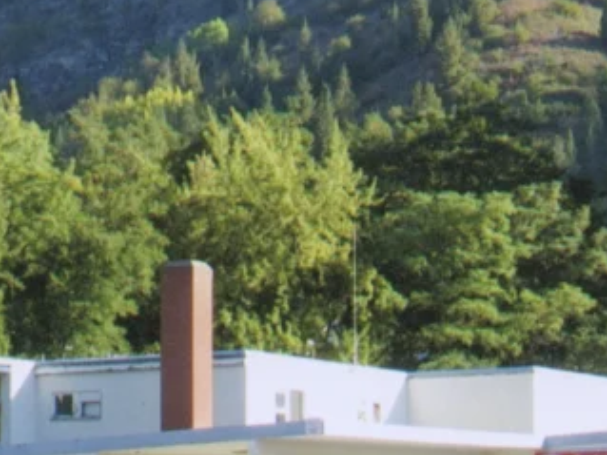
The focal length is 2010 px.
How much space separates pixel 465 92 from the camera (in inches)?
3048

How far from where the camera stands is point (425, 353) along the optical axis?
6402cm

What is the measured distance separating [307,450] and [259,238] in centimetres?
2923

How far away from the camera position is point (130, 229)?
6064cm

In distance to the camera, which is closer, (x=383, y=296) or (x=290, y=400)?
(x=290, y=400)

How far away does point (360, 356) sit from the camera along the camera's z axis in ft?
203

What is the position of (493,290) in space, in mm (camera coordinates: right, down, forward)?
(5930, 1956, 62460)

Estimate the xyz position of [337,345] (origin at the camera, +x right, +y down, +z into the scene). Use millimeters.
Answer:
(1066, 3672, 62495)

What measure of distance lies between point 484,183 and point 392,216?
602 centimetres

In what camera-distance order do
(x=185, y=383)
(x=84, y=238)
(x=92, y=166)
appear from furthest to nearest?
1. (x=92, y=166)
2. (x=84, y=238)
3. (x=185, y=383)

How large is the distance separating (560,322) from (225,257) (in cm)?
1076

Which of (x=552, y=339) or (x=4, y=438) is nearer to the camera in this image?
(x=4, y=438)

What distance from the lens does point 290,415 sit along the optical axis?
4217 cm

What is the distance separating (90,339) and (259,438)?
2693 cm

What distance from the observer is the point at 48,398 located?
146 feet

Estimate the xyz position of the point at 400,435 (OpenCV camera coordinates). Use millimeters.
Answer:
(1658, 3546, 34265)

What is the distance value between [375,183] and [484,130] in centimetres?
430

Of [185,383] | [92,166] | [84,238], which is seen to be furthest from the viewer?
[92,166]

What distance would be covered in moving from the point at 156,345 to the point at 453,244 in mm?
9843

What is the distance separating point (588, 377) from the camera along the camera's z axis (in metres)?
44.6

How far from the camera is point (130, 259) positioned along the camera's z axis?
59017 millimetres

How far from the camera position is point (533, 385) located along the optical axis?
41918 mm

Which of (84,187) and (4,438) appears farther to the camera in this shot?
(84,187)
